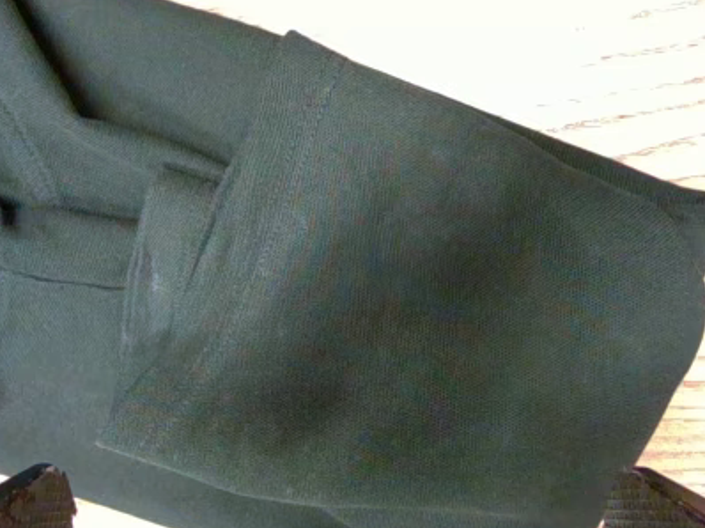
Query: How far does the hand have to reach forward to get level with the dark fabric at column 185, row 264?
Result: 0.106 m
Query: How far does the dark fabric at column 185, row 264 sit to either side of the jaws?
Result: left by 0.052 m
